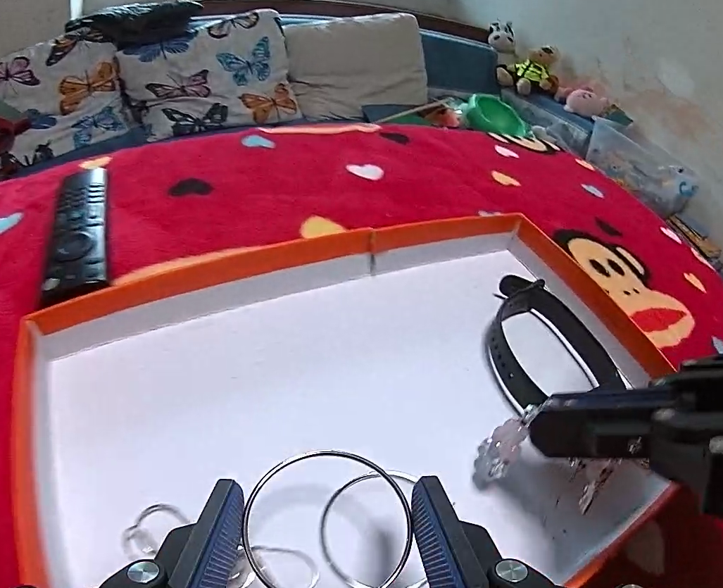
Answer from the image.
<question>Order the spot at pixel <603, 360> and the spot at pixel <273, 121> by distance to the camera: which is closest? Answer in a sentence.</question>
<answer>Between the spot at pixel <603, 360> and the spot at pixel <273, 121>, the one that comes first in depth is the spot at pixel <603, 360>.</answer>
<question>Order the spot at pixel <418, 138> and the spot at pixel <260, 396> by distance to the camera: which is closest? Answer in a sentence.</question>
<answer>Between the spot at pixel <418, 138> and the spot at pixel <260, 396>, the one that comes first in depth is the spot at pixel <260, 396>.</answer>
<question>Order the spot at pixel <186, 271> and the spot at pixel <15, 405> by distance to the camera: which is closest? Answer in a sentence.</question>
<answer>Between the spot at pixel <186, 271> and the spot at pixel <15, 405>, the one that comes first in depth is the spot at pixel <15, 405>.</answer>
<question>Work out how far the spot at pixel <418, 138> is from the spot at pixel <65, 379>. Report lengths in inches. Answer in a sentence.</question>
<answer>A string stretched from the spot at pixel <418, 138> to the spot at pixel <65, 379> would measure 16.0 inches.</answer>
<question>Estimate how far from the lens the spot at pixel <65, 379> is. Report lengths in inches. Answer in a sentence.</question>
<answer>Seen from the camera, the spot at pixel <65, 379> lies at a depth of 6.5 inches.</answer>
